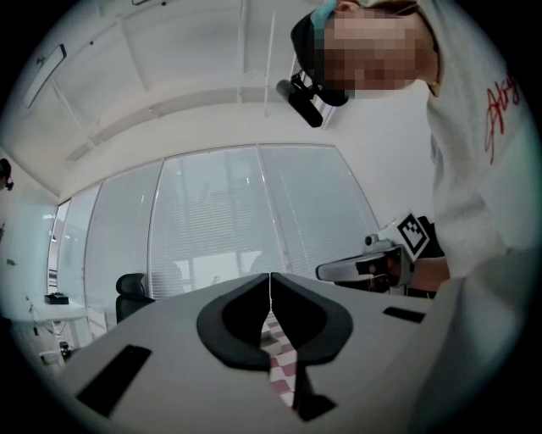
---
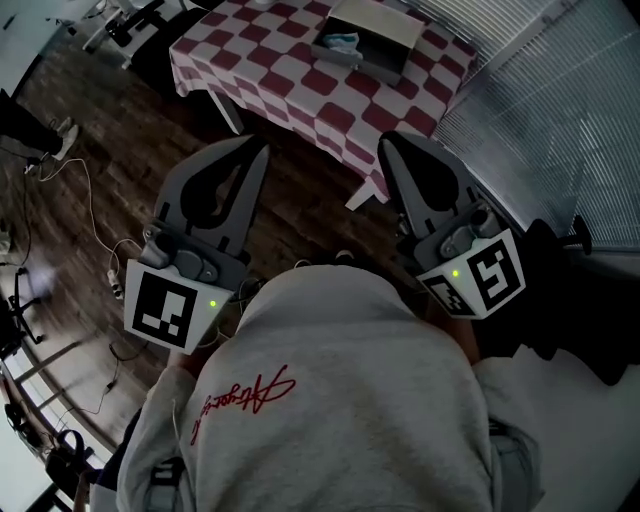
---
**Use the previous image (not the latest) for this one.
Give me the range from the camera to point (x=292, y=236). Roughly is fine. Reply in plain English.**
I'd estimate 102 cm.

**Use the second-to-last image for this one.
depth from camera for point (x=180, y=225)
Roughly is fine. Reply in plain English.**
93 cm.

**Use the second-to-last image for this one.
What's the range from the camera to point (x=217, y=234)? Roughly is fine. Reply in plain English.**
95 cm or so.

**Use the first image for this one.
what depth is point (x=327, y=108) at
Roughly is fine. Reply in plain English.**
About 141 cm from the camera.

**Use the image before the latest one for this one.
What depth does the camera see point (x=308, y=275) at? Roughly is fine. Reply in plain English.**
The camera is 90 cm from point (x=308, y=275).

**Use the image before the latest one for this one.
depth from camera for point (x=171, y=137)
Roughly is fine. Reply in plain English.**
The camera is 128 cm from point (x=171, y=137).

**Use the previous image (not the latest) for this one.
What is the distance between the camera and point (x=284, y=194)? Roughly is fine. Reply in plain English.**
116 cm.

